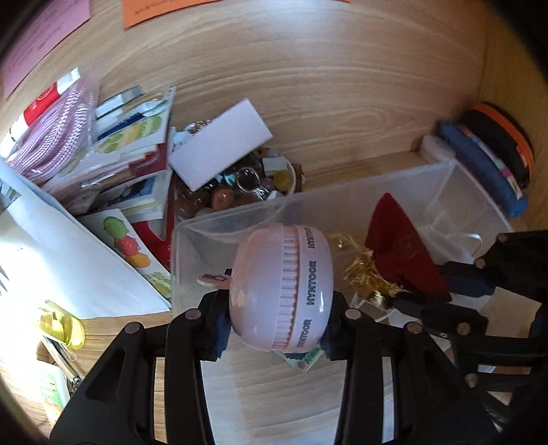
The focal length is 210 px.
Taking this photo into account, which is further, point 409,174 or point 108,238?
point 409,174

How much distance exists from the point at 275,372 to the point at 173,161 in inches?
6.59

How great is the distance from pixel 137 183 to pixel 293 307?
115mm

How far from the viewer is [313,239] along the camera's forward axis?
0.08m

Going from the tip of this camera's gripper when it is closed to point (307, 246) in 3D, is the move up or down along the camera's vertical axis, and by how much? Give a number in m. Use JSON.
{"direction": "up", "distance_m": 0.026}

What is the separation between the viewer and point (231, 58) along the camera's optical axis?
139mm

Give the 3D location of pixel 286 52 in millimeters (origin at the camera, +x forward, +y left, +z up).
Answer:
(146, -11, 155)

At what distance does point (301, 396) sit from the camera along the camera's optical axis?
112 millimetres

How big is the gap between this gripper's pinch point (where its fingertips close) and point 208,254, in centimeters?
5.0

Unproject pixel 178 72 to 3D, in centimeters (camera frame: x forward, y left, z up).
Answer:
(13.4, 8.3, 12.9)

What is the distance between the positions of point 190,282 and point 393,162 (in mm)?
295

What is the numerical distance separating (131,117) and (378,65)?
24.5 cm

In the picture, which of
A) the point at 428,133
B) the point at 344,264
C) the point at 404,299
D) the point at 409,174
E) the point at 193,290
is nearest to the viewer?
the point at 404,299

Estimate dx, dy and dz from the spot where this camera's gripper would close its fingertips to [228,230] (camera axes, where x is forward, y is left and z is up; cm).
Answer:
(1.2, 3.2, 2.9)

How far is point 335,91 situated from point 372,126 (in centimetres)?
7.9

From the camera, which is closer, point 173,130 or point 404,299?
point 404,299

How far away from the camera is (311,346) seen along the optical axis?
0.232 feet

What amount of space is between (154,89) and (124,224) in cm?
12.6

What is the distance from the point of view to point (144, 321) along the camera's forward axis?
0.15m

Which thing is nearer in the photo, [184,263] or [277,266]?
[277,266]

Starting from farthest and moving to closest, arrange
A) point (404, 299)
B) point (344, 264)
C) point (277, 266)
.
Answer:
point (344, 264), point (404, 299), point (277, 266)

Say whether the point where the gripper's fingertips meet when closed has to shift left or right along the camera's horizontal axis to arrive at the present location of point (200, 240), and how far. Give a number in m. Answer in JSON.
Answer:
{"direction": "left", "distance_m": 0.049}

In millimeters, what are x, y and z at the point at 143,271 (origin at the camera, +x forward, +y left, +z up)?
(128, 94, -36)

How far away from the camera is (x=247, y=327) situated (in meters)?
0.07

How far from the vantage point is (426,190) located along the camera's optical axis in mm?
163

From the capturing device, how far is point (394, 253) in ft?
0.33

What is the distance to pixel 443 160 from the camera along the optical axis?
0.763 feet
